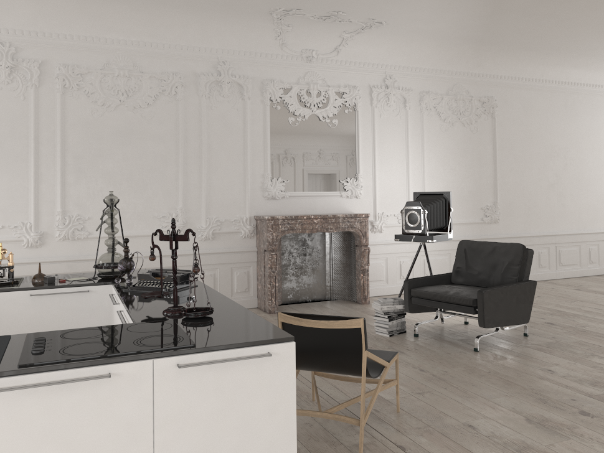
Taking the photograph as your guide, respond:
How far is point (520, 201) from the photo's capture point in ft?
30.5

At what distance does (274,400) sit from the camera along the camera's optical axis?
2302 millimetres

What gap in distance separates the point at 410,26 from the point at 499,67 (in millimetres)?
2362

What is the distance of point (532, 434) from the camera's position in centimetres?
349

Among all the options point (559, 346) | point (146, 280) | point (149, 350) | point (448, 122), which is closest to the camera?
point (149, 350)

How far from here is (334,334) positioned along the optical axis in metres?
3.31

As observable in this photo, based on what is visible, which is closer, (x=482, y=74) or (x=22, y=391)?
(x=22, y=391)

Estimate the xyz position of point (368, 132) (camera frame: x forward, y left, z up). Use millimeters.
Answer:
(8094, -994, 1392)

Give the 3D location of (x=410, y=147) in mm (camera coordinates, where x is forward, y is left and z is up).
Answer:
(8370, -1654, 1207)

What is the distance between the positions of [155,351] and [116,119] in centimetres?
520

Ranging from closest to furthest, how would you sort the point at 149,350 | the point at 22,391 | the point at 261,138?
the point at 22,391
the point at 149,350
the point at 261,138

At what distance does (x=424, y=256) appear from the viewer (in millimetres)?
8556

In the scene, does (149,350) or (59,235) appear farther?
(59,235)

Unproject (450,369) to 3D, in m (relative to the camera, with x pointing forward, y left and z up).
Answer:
(4.77, -1.25, -1.20)

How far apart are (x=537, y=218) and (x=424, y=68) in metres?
3.30

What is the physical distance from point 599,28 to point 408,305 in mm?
5098

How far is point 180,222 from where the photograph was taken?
702 cm

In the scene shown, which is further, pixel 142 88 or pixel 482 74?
pixel 482 74

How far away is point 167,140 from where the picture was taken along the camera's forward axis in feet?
22.8

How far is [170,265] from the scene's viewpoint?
702cm

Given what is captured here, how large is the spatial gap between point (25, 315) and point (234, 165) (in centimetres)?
394

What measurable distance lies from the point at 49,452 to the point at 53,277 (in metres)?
2.20

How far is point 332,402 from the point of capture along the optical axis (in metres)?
4.04
